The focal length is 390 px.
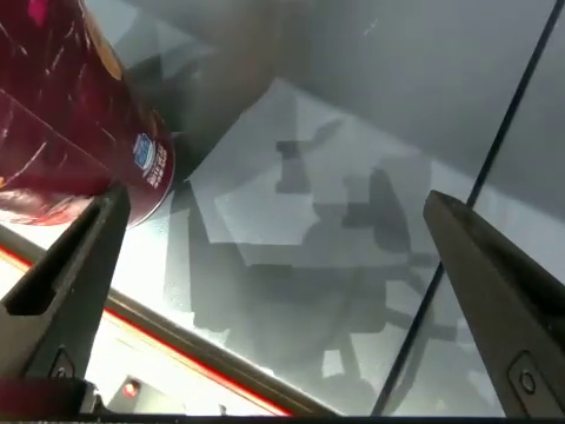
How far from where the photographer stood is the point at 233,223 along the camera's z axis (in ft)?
0.627

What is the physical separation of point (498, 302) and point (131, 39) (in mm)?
209

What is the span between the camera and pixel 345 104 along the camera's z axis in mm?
212

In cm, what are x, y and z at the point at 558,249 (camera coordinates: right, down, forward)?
(13.8, 1.9, 20.7)

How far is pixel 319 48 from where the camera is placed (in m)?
0.217

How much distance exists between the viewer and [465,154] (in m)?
0.212

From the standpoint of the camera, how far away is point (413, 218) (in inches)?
7.95

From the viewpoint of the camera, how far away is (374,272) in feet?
0.635

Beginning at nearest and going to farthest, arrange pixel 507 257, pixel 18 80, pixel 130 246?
1. pixel 18 80
2. pixel 507 257
3. pixel 130 246

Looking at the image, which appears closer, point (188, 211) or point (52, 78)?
point (52, 78)

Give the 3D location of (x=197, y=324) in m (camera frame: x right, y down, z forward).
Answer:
(-0.040, 0.052, 0.179)

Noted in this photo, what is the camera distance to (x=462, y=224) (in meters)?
0.105

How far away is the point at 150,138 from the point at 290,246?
0.086m

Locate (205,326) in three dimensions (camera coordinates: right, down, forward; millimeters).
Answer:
(-36, 53, 179)

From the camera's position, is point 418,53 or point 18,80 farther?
point 418,53

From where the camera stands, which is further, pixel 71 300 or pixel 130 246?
pixel 130 246

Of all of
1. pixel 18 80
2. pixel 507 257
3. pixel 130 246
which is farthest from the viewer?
pixel 130 246

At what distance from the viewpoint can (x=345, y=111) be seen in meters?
0.211

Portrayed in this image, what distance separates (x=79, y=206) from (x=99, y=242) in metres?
0.029

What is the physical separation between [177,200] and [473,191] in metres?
0.152

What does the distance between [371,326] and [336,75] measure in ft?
0.432

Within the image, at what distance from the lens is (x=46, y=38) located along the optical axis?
75mm

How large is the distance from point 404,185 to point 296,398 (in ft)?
0.382
